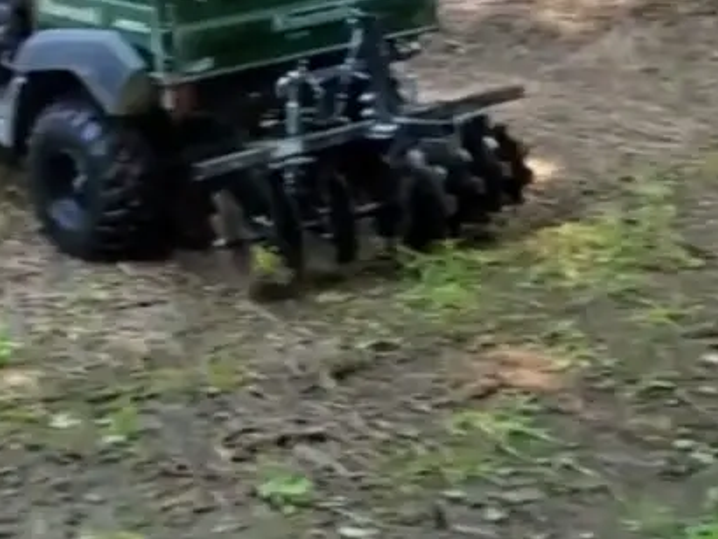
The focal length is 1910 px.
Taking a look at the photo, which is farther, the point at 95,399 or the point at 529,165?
the point at 529,165

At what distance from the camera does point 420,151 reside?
17.4 ft

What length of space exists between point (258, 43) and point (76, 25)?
0.59 m

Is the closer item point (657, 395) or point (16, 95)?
point (657, 395)

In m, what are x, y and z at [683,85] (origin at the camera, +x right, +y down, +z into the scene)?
(1.29, -0.73, 7.60)

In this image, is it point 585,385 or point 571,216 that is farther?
point 571,216

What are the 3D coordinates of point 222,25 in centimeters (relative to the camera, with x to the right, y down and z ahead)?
(-38, -67, 524)

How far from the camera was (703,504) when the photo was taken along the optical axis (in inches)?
158

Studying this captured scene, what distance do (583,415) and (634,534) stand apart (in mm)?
630

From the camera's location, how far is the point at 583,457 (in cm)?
426

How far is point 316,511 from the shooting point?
13.2 ft

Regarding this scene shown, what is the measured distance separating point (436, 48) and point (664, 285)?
3.39 m

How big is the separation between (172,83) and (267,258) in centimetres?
56

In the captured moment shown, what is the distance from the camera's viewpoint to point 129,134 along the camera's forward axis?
5461 millimetres

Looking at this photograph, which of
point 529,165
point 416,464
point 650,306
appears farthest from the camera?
point 529,165

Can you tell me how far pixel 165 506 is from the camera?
160 inches

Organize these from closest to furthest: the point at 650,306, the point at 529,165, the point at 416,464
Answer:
the point at 416,464, the point at 650,306, the point at 529,165

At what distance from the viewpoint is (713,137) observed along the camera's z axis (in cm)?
680

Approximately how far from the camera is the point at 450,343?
4.92m

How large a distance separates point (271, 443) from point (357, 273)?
1.16m

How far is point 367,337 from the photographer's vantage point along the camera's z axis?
16.3 ft

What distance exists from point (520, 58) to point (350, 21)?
284 centimetres

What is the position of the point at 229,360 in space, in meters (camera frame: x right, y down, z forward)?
(-0.33, 0.23, 4.86)
